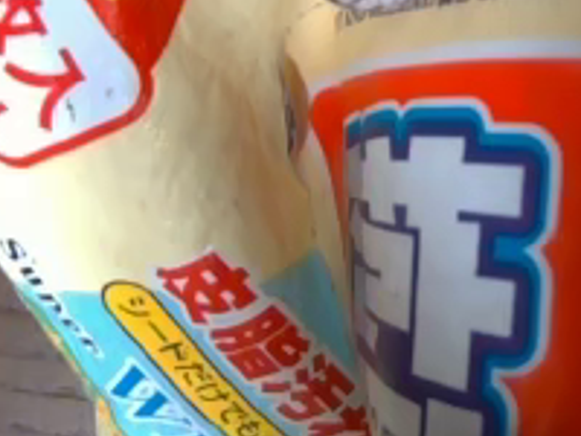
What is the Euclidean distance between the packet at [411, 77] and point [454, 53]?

3 mm

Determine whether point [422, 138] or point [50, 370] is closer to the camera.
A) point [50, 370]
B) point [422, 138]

B) point [422, 138]

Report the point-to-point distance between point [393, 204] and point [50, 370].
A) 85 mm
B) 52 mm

A) 85 mm

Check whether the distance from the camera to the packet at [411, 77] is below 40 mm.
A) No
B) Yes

A) No

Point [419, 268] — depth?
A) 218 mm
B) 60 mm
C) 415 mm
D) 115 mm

B) 60 mm

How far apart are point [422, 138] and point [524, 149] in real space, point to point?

7 mm

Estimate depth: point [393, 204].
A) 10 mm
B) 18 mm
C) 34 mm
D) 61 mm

D) 61 mm

